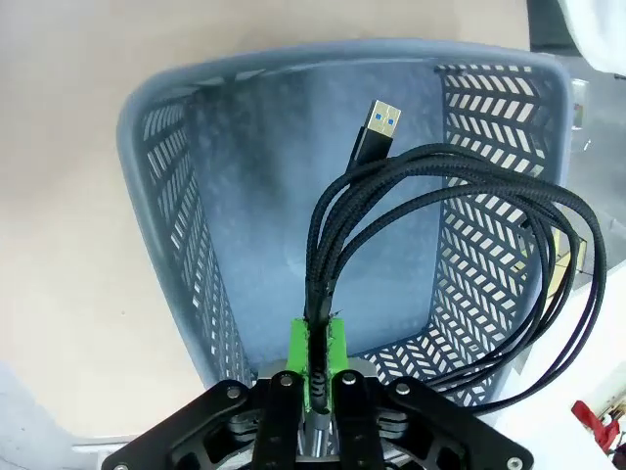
(1) The USB plug at pixel [378, 132] is less than 330 mm from camera, true? True or false?
Solution: True
(2) Give me the range from the camera to the surface at [9, 306]. Use mm.
Solution: ~241 mm
(3) Depth estimate for the surface at [27, 81], please. Use mm.
Solution: ~173 mm
(4) camera distance: the surface at [532, 159] less than the surface at [164, 215]? True or false?
Solution: False
(5) Roughly how far is the USB plug at pixel [378, 132] from the surface at [45, 117] in the actual scene, in mm?
Solution: ~229 mm
(6) How much distance separates the camera from the surface at [45, 117], in mm?
Solution: ~190 mm
(7) The surface at [77, 32] vs the surface at [404, 184]: is the first one nearer the camera? True or false?
Solution: True
